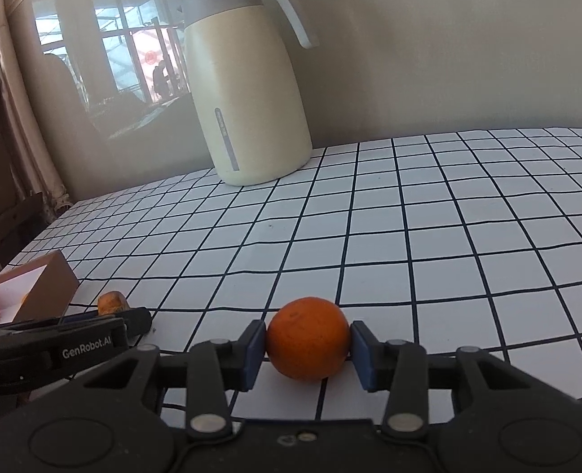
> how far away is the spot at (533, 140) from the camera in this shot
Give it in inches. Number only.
13.2
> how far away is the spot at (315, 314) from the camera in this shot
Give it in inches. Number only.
5.3
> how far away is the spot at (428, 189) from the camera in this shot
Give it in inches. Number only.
11.6
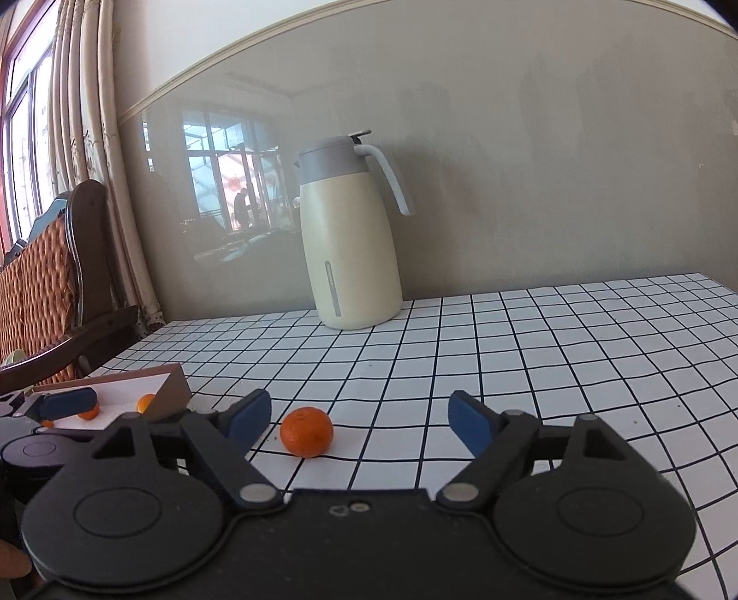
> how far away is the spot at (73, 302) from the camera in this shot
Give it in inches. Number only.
23.1
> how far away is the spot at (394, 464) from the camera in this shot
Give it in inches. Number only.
9.2
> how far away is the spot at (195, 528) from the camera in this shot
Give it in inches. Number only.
1.7
